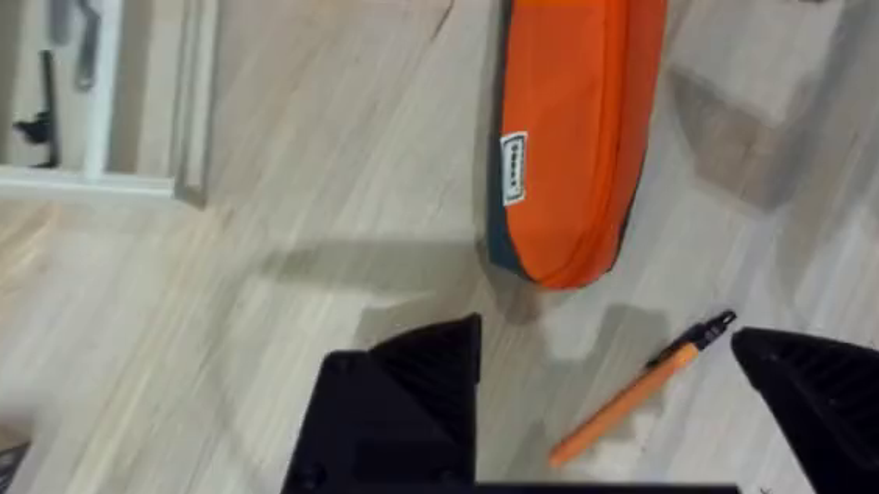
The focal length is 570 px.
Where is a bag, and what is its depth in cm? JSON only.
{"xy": [572, 141], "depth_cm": 26.8}
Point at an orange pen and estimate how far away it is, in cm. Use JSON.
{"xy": [642, 388], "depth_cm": 34.6}
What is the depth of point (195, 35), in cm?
32.4
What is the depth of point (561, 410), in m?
0.35
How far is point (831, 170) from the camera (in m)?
0.37
